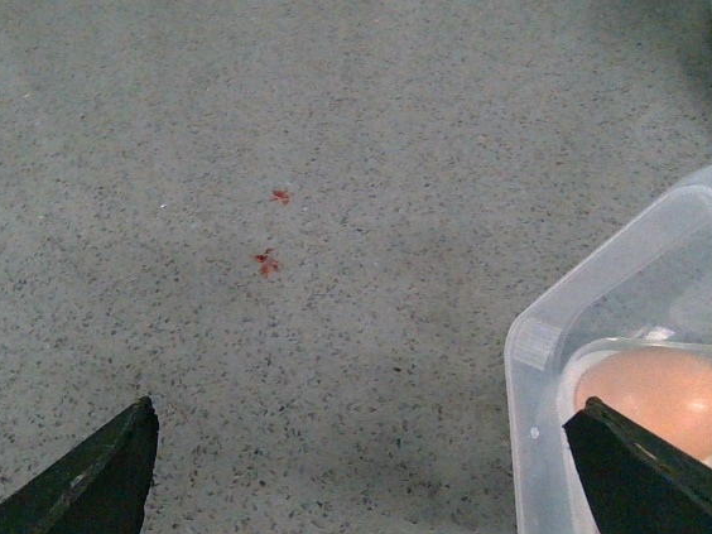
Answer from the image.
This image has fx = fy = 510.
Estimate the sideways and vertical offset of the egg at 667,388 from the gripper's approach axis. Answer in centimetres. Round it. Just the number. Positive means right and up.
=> [10, -3]
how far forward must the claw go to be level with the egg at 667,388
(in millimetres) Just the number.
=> 47
